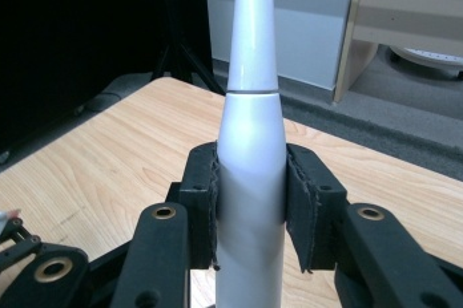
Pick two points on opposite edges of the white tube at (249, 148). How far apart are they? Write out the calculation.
Physical size ≈ 2.1 cm
Opposite edges: (218, 148), (285, 149)
Size in pixels = √((285 − 218)² + (149 − 148)²) = 67 px
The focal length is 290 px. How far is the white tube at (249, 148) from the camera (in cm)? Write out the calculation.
Distance = focal length × physical size ÷ size in pixels = 290 × 2.1 ÷ 67 = 9.1 cm
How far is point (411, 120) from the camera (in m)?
1.238
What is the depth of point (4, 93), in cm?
114.3
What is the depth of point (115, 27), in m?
1.378
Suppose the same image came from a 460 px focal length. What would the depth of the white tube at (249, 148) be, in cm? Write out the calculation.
Distance = focal length × physical size ÷ size in pixels = 460 × 2.1 ÷ 67 = 14.4 cm
